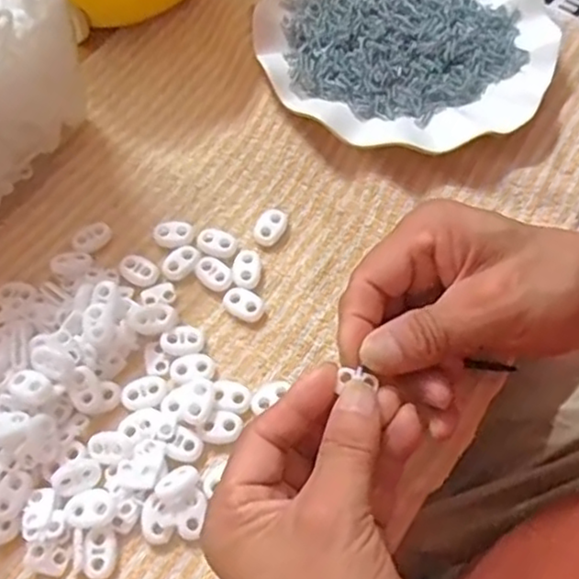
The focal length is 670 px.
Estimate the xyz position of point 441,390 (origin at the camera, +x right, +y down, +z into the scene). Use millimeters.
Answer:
(65, 43, 293)

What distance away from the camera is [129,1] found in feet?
1.375

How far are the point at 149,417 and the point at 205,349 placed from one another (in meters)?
0.045

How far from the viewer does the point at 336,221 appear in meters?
0.382

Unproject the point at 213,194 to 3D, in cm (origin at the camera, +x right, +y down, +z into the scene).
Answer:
(-4.5, -5.6, 39.1)

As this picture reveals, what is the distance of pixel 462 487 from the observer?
36.6 cm

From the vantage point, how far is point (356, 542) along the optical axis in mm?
236

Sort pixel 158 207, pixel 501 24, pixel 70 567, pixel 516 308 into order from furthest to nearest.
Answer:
pixel 501 24 → pixel 158 207 → pixel 70 567 → pixel 516 308

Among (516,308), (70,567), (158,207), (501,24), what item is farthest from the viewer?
(501,24)

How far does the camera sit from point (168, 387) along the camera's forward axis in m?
0.337

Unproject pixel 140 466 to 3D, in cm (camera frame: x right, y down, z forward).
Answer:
(-6.9, 8.2, 31.2)

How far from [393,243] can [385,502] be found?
0.112m

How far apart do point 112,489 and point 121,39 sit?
28.8 cm

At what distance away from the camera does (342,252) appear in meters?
0.375

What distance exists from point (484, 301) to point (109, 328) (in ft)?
0.591

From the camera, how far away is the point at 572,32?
442mm

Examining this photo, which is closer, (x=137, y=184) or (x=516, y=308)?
(x=516, y=308)

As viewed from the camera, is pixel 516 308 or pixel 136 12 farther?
pixel 136 12

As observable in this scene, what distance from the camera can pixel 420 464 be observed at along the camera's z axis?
12.73 inches

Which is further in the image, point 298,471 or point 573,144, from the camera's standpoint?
point 573,144

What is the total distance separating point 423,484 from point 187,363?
0.128 m

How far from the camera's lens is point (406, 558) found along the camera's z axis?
14.08 inches

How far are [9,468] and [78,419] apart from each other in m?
0.037
